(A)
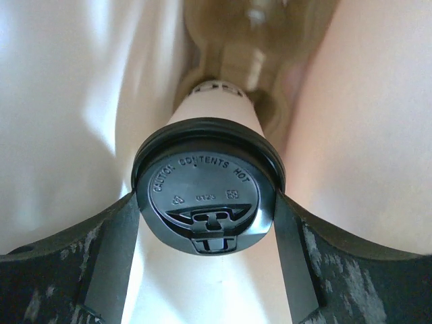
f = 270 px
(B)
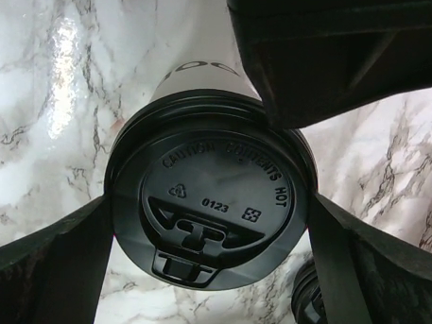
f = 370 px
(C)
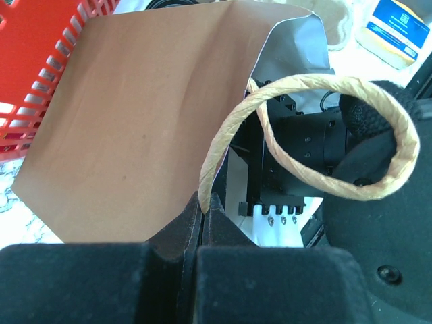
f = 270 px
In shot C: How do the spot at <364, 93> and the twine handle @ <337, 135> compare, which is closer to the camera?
the spot at <364, 93>

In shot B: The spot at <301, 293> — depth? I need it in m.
Depth: 0.324 meters.

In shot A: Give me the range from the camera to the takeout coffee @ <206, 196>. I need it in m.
Somewhere near 0.132 meters.

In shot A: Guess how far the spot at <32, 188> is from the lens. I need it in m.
Looks like 0.224 meters.

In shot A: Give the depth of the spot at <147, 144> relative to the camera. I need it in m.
0.131 meters from the camera.

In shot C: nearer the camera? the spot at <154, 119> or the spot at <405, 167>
The spot at <405, 167> is closest.

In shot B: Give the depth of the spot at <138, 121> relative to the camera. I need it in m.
I'd estimate 0.137 meters.

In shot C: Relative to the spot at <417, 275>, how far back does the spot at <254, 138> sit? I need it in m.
Approximately 0.100 meters.

